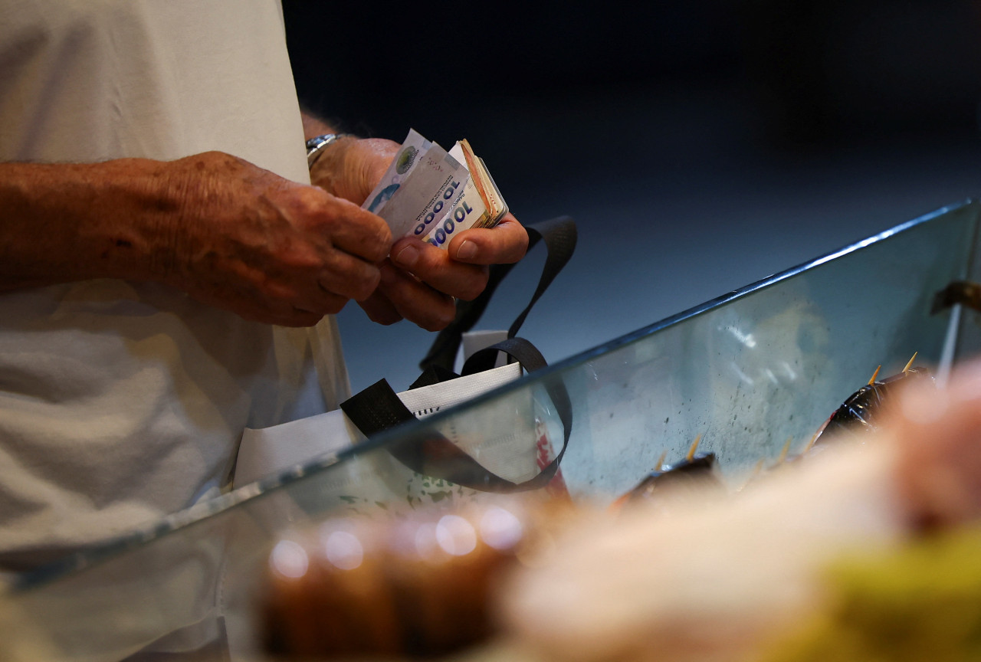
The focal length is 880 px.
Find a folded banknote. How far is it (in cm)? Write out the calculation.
Pixel: (435, 191)
Edge pixels: (373, 190), (503, 198)
Span in pixels = sqrt((503 - 373)^2 + (198 - 190)^2) = 130 px
True span: about 7.3 cm
Distance = focal length * true span / span in pixels = 880 * 7.3 / 130 = 49.4 cm
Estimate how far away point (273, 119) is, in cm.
51.1
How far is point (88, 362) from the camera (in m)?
0.43
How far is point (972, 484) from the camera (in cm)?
24.5
